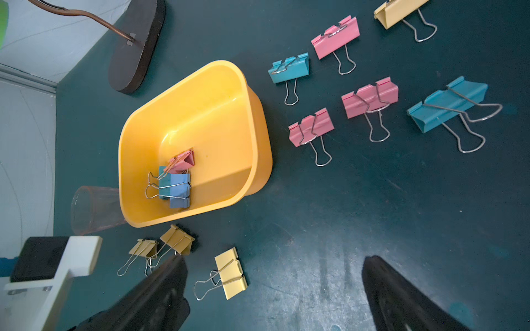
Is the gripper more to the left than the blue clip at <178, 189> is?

No.

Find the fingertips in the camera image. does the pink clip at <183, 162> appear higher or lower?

Higher.

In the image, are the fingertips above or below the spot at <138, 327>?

Above.

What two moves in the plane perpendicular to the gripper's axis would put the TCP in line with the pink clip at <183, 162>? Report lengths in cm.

14.0 cm left; 4.5 cm down.

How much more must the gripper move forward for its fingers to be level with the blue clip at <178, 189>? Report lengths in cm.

18.4 cm.

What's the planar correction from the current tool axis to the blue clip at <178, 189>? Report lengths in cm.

14.9 cm left; 8.2 cm down.

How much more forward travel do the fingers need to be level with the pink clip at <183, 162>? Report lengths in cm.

20.3 cm.

